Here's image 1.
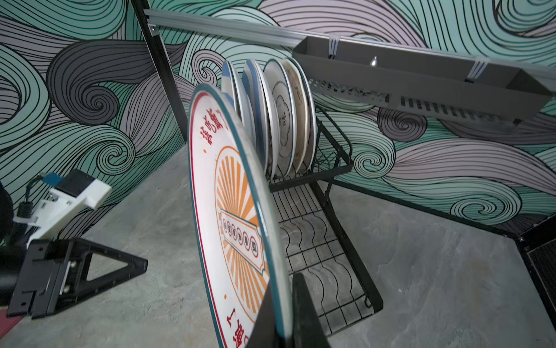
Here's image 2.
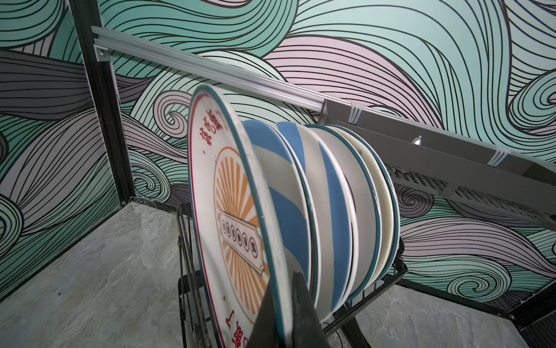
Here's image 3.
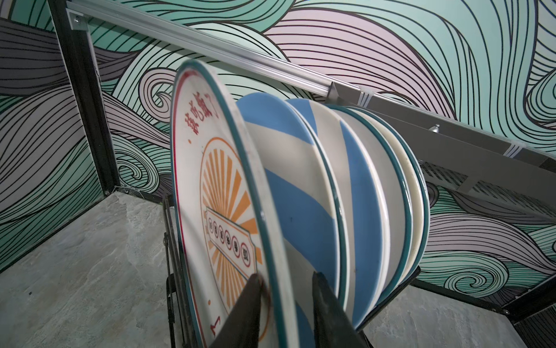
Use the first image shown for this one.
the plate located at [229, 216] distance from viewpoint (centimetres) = 16.7
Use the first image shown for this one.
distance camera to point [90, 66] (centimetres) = 48.5
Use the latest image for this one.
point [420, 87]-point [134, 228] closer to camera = point [420, 87]
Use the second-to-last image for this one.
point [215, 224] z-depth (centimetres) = 19.1
